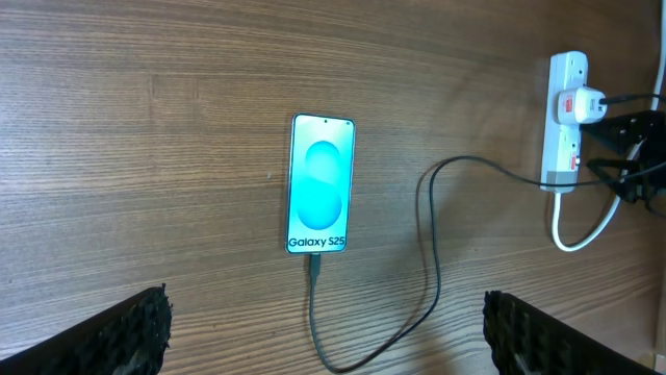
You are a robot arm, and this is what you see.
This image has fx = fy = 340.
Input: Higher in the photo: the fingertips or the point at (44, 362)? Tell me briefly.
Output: In the photo, the fingertips appear higher than the point at (44, 362).
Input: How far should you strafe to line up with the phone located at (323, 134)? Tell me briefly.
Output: 11 mm left, approximately.
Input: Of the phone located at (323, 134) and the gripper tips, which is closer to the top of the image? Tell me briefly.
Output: The phone located at (323, 134) is nearer the top of the image than the gripper tips.
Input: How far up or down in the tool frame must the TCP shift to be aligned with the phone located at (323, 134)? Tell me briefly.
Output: Move the gripper 33 mm down.
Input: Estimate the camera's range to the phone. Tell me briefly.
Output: Approximately 355 mm.
